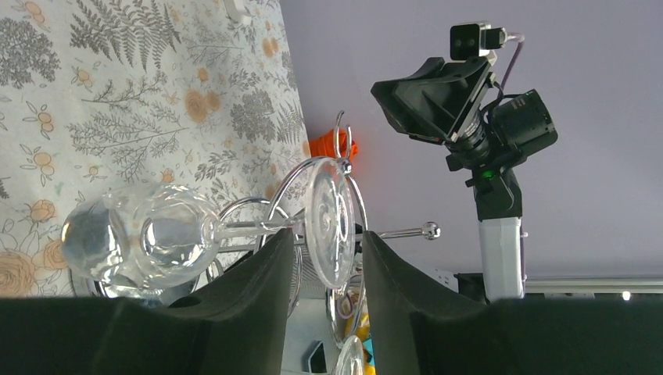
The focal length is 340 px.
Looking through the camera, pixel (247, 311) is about 6.7cm away.
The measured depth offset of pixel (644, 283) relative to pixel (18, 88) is 48.5cm.
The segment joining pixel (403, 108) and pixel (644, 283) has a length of 80.4cm.
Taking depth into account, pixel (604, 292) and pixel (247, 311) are 100.7cm apart.
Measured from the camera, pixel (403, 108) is 37.2cm away.
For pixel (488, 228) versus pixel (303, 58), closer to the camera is pixel (488, 228).
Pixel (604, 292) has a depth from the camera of 79.1cm.
